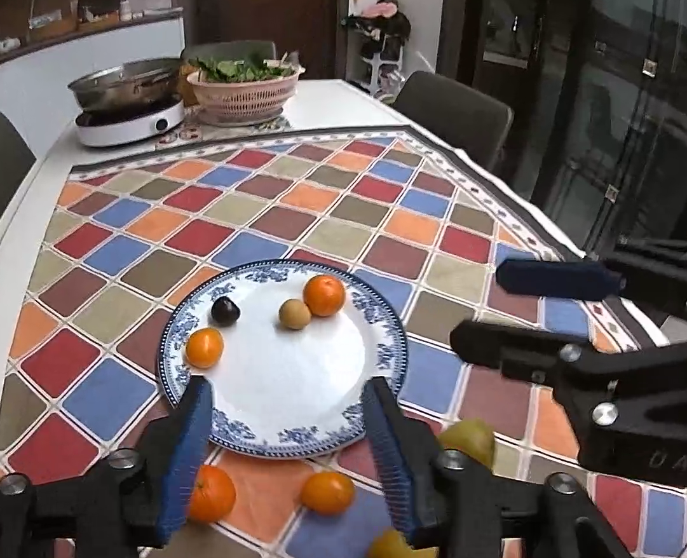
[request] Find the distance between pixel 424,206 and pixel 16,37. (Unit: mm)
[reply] Best guess: 2220 mm.
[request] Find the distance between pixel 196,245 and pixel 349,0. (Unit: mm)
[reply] Best guess: 2190 mm.
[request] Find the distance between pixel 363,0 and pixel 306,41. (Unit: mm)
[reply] Best guess: 454 mm.
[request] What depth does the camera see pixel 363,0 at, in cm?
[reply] It's 192.3 cm away.
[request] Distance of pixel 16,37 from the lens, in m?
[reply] It's roughly 1.196 m from the lens.
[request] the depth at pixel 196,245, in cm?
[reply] About 44.2 cm.
